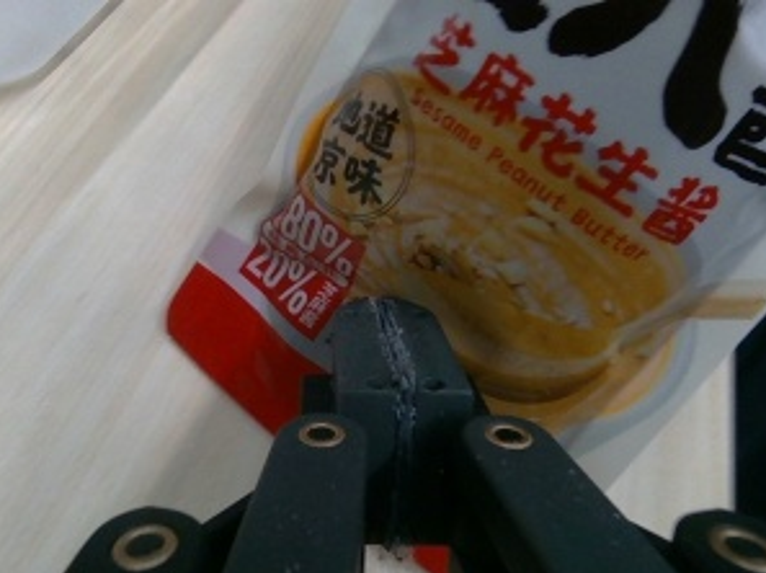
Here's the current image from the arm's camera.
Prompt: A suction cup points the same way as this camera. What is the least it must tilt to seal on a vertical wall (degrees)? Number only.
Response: 58

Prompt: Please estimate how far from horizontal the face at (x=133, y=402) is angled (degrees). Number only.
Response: 0

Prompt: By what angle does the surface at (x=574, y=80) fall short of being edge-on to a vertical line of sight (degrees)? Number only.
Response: 39

